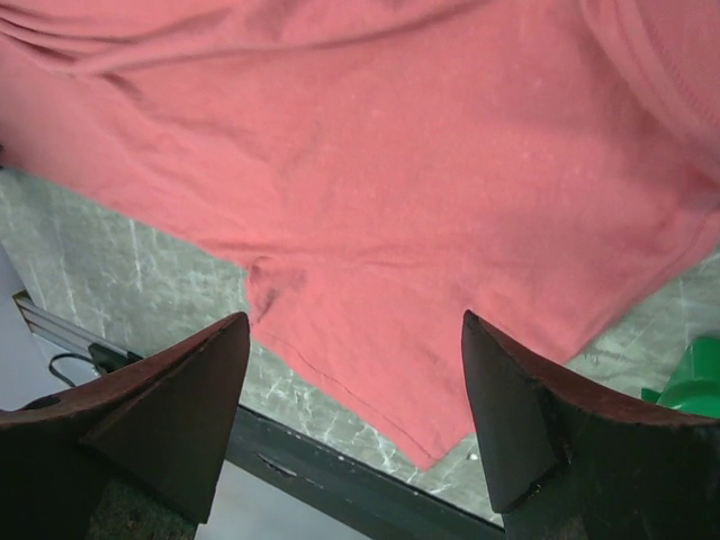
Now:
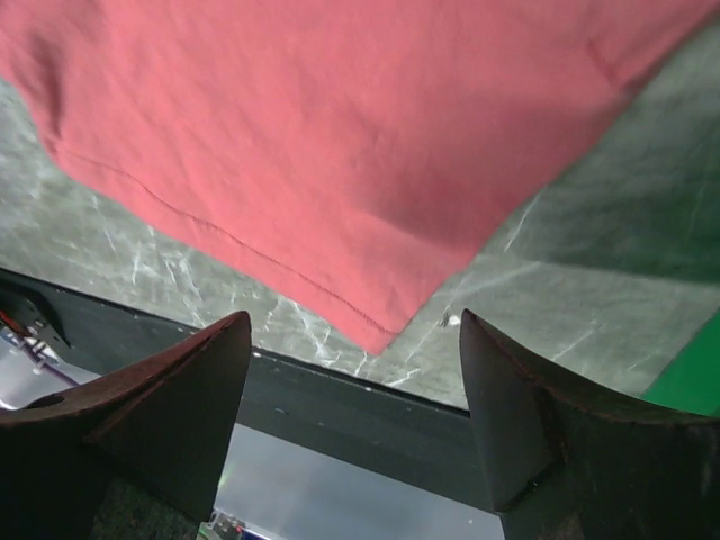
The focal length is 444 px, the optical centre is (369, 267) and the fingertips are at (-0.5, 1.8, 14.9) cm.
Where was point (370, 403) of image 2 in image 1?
[415, 503]
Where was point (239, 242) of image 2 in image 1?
[349, 392]
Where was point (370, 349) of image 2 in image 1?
[420, 466]
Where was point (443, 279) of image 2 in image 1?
[468, 432]
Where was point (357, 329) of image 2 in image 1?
[413, 452]
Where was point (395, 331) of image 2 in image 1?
[437, 458]
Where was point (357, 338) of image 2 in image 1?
[412, 457]
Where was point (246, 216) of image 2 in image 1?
[357, 379]
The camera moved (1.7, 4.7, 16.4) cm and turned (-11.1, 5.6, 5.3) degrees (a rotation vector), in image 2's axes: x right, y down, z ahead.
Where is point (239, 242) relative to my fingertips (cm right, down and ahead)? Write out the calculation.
In image 1: (349, 392)
Lens distortion: small
With the camera's turn undone = (349, 392) rotated by (11.1, -5.6, -5.3) degrees = (314, 307)
Disparity in x = 314 − 239 = 75 px
Pixels from centre = 314 − 369 = -55 px
Depth = (focal length × move right − pixels from centre × move ahead) ÷ disparity = (444 × 1.7 − (-55) × 16.4) ÷ 75 = (754.8 − (-902)) ÷ 75 = 1656.8 ÷ 75 = 22.1 cm
Right of the camera = (x − centre x) × depth ÷ focal length = (239 − 369) × 22.1 ÷ 444 = -6.5 cm
Down from the camera = (y − centre y) × depth ÷ focal length = (242 − 267) × 22.1 ÷ 444 = -1.2 cm
Offset = (right, down, depth) − fingertips = (-6.5, -1.2, 22.1) − (-0.5, 1.8, 14.9) = (-6.0, -3.0, 7.2) cm
Is that point where the fingertips would close? no
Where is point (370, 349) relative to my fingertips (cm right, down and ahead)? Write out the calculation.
In image 1: (420, 466)
Lens distortion: small
With the camera's turn undone = (420, 466) rotated by (11.1, -5.6, -5.3) degrees = (388, 366)
Disparity in x = 388 − 370 = 18 px
Pixels from centre = 388 − 369 = 19 px
Depth = (focal length × move right − pixels from centre × move ahead) ÷ disparity = (444 × 1.7 − 19 × 16.4) ÷ 18 = (754.8 − 311.6) ÷ 18 = 443.2 ÷ 18 = 24.6 cm
Right of the camera = (x − centre x) × depth ÷ focal length = (370 − 369) × 24.6 ÷ 444 = 0.1 cm
Down from the camera = (y − centre y) × depth ÷ focal length = (349 − 267) × 24.6 ÷ 444 = 4.5 cm
Offset = (right, down, depth) − fingertips = (0.1, 4.5, 24.6) − (-0.5, 1.8, 14.9) = (0.6, 2.7, 9.7) cm
Is that point where the fingertips would close? no
